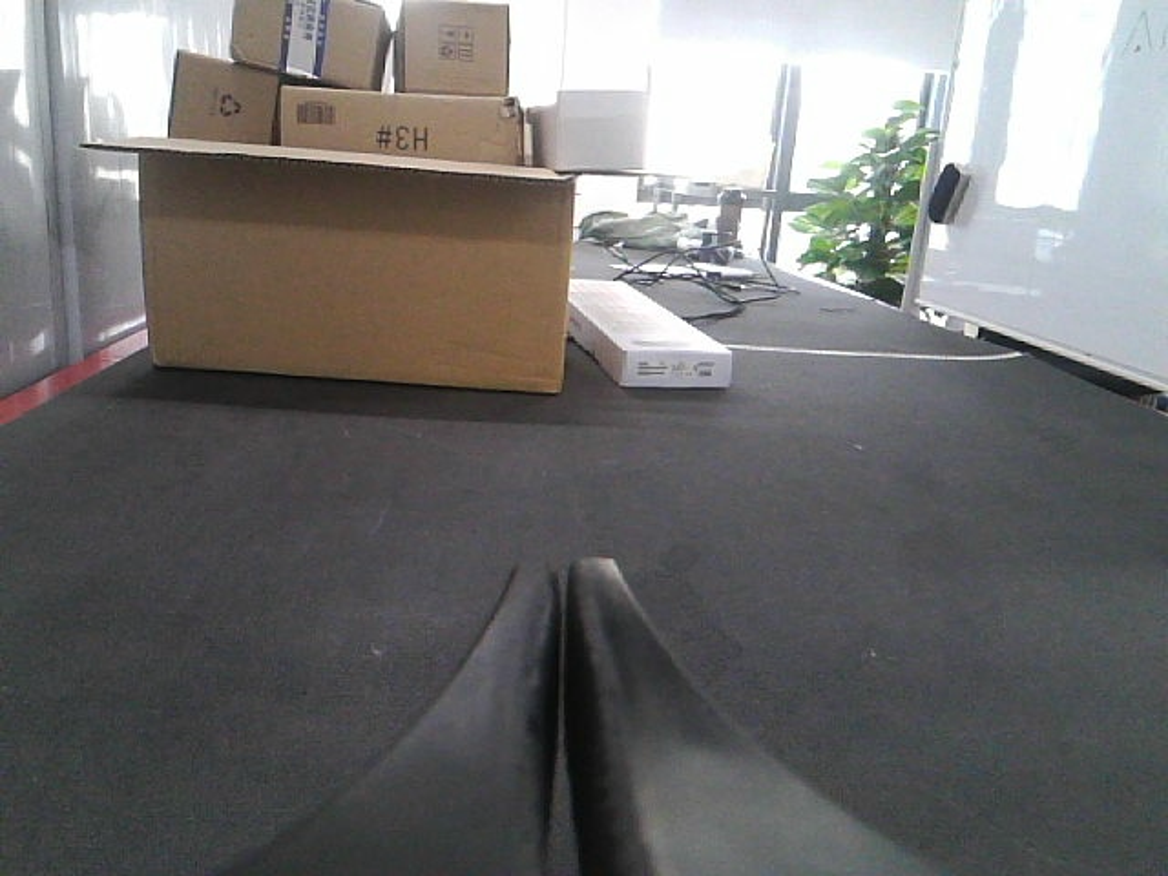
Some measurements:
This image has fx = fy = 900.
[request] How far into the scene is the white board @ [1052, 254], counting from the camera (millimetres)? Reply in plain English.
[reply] From where the picture was taken, the white board @ [1052, 254] is about 1422 mm away.
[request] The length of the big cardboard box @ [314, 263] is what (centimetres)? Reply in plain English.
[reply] Based on the photo, the length of the big cardboard box @ [314, 263] is estimated at 43.8 cm.
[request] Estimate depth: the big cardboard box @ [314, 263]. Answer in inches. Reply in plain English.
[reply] From where the picture was taken, the big cardboard box @ [314, 263] is about 37.2 in away.
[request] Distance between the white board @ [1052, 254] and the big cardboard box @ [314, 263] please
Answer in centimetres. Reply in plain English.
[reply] As the crow flies, the white board @ [1052, 254] to the big cardboard box @ [314, 263] is 113.6 cm.
